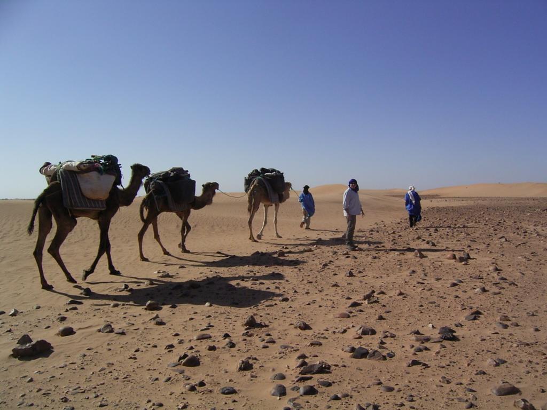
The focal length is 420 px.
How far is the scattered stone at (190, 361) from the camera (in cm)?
455.5
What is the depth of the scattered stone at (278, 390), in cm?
386.1
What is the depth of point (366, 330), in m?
5.184
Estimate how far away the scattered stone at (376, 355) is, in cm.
447.7
